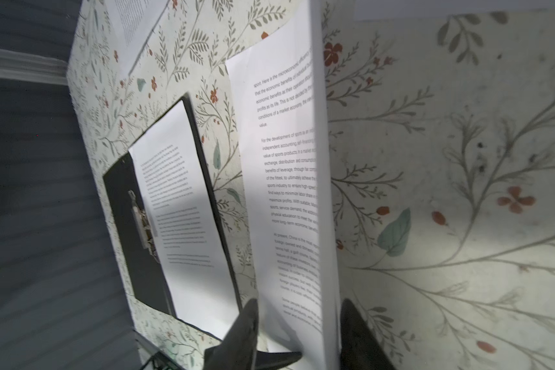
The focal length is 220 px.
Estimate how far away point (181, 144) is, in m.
0.27
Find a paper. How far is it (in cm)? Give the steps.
Position in the image: (167, 167)
Edges: (155, 123), (212, 334)
Apparent size = √((212 - 155)² + (334 - 123)²) = 219 px
Physical size ≈ 30.0 cm
Depth = focal length × physical size / apparent size = 220 × 30.0 / 219 = 30.1 cm
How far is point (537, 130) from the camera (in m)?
0.10
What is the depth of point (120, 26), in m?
0.33
